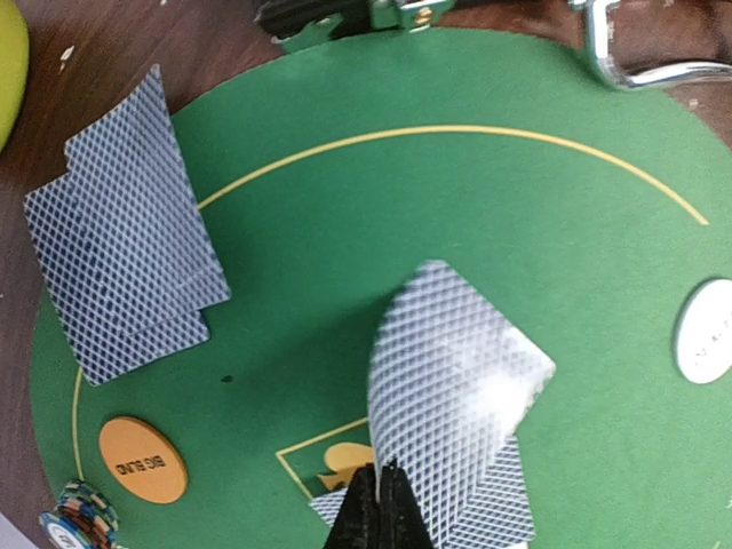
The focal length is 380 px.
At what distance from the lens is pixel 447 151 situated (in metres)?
0.117

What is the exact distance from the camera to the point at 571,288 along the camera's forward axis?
0.124 meters

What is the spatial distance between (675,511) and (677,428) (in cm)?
6.8

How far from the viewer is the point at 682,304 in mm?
124

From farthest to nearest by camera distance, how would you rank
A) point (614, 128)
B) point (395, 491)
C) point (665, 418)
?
point (665, 418)
point (614, 128)
point (395, 491)

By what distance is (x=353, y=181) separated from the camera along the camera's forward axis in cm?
12.0

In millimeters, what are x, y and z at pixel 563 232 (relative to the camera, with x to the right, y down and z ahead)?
(64, -18, 120)

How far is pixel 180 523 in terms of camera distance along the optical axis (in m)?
0.154

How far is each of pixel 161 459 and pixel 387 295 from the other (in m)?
0.124

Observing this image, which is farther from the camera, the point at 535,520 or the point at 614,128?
the point at 535,520

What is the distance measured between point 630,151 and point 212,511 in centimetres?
23.4

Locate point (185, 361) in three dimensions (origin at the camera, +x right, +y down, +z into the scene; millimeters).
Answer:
(-74, 30, 134)

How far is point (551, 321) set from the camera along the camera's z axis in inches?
4.99

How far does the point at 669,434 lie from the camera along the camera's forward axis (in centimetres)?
13.6

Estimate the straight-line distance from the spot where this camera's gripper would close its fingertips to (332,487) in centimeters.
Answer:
6.2

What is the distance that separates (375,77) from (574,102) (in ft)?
0.226

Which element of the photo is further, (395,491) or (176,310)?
(176,310)

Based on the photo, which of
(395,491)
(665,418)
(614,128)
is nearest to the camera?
(395,491)

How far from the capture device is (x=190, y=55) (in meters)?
0.113

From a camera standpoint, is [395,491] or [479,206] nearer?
[395,491]

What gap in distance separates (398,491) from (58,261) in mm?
147

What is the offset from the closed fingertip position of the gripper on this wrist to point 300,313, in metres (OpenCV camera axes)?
(-0.027, -0.043, 0.035)

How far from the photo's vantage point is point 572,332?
127 mm

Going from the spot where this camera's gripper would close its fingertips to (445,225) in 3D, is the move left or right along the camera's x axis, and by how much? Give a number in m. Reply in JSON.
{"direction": "right", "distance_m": 0.021}

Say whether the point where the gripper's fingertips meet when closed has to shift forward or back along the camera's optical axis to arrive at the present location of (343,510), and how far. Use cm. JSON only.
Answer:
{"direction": "back", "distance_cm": 2.4}

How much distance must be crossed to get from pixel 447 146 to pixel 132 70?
0.126m

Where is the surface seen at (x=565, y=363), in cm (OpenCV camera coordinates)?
(7.0, 2.9, 13.0)
